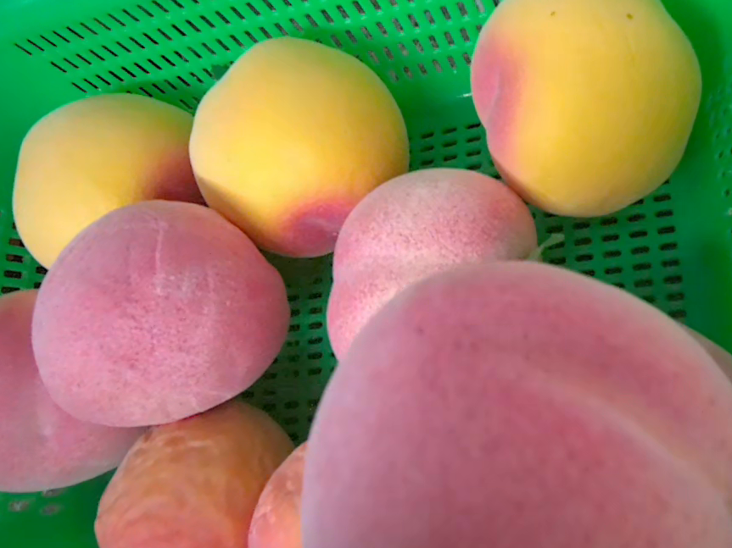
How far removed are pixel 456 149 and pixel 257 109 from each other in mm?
88

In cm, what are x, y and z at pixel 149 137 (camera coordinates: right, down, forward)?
(-8.3, -5.3, 27.1)

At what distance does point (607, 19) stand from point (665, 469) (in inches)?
5.55

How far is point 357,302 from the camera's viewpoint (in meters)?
0.187

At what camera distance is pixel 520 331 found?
74 millimetres

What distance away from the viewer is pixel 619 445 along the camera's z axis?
0.215 feet

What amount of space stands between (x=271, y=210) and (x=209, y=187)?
0.026 meters

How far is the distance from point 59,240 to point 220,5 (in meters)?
0.110

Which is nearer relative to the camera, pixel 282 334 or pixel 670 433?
pixel 670 433

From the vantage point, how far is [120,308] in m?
0.210

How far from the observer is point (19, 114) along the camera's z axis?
1.039ft

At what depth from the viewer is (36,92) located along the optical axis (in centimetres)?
31.1

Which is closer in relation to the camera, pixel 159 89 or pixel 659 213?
pixel 659 213

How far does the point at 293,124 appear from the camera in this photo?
220 mm

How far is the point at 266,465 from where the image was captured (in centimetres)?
23.6

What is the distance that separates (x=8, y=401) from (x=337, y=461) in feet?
0.691

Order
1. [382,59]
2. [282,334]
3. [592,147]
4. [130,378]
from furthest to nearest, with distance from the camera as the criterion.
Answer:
1. [382,59]
2. [282,334]
3. [130,378]
4. [592,147]

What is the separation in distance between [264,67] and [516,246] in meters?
0.115

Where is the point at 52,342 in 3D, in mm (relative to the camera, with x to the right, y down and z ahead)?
(-94, 20, 219)

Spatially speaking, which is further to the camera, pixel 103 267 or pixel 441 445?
pixel 103 267

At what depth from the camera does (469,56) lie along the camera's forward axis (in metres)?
0.250

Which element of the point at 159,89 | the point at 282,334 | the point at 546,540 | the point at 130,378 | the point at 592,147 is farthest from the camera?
the point at 159,89

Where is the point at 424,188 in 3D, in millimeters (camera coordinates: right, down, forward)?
(20, -26, 187)
